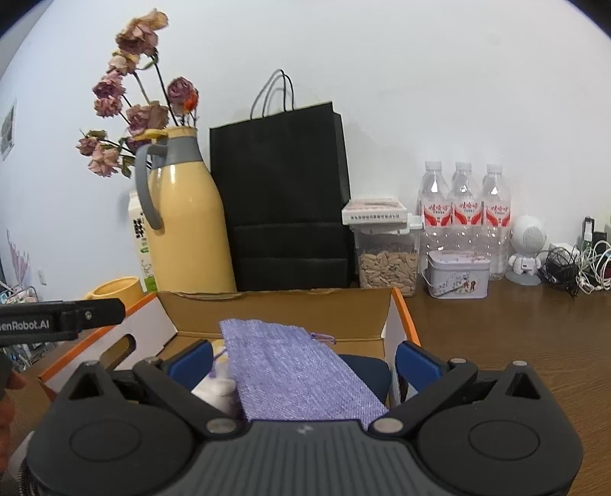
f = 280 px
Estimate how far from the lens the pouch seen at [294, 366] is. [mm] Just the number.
216
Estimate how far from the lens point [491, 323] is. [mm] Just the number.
332
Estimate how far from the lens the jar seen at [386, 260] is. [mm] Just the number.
437
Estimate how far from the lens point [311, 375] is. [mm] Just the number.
213
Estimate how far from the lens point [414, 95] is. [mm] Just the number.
441
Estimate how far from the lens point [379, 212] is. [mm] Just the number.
393
